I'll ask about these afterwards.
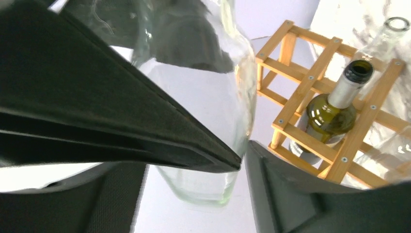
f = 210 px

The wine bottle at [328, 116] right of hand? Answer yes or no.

yes

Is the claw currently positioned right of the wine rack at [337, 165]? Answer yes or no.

no

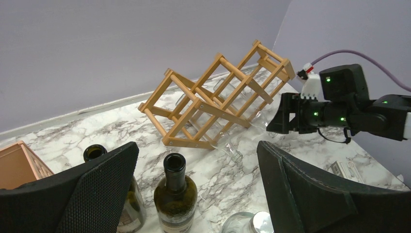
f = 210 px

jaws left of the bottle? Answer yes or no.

no

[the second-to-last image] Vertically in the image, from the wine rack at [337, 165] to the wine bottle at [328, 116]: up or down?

up

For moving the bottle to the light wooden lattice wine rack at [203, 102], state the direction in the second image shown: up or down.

up

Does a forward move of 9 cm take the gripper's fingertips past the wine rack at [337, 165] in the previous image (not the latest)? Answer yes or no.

yes

